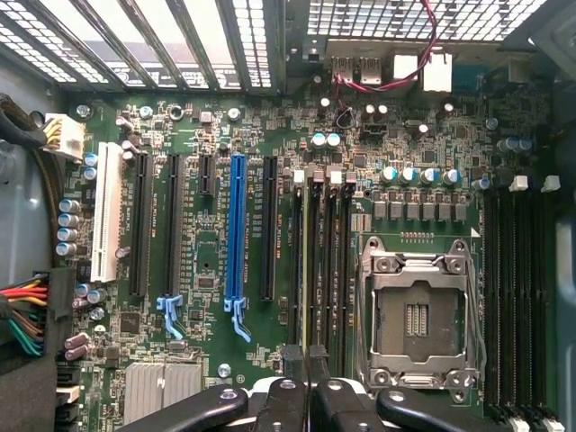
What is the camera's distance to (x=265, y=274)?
0.223 metres

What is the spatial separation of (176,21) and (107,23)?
0.034 meters

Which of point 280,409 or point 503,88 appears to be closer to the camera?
point 280,409

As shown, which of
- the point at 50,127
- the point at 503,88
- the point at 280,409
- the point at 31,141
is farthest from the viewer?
the point at 503,88

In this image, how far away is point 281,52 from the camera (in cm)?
18.3

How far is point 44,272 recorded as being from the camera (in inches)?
8.04

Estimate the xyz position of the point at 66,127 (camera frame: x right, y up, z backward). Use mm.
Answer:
(-134, 56, -213)

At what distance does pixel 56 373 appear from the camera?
200 millimetres

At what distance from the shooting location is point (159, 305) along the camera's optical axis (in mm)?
212

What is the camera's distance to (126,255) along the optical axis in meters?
0.222

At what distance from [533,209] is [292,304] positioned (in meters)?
0.168

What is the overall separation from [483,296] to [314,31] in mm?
194

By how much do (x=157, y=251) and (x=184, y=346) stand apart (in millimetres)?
63

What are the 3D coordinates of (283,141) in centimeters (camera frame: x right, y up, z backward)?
(-0.3, 5.2, -23.4)

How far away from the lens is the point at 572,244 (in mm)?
223

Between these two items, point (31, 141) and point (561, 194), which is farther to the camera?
point (561, 194)

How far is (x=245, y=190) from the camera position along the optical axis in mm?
227

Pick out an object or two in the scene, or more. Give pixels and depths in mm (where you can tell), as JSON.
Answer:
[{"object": "ram", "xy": [306, 271]}, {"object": "bare processor socket", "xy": [418, 315], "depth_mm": 226}]
